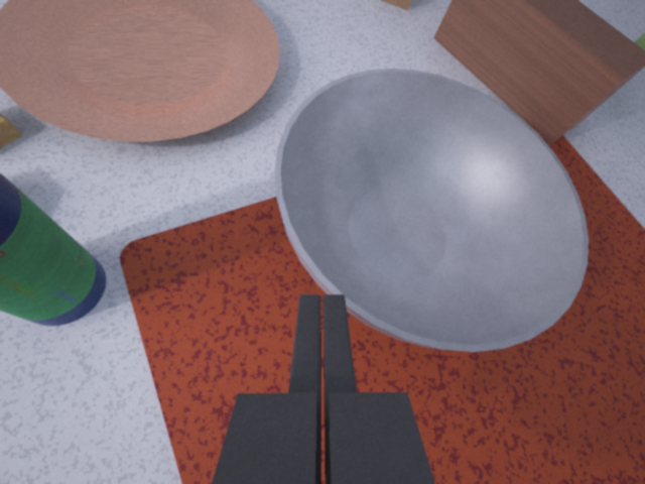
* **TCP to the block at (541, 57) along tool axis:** 20 cm
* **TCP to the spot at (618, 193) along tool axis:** 18 cm
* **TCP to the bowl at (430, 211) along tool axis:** 13 cm
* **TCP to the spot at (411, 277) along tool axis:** 9 cm
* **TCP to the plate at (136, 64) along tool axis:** 18 cm
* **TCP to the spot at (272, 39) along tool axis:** 22 cm
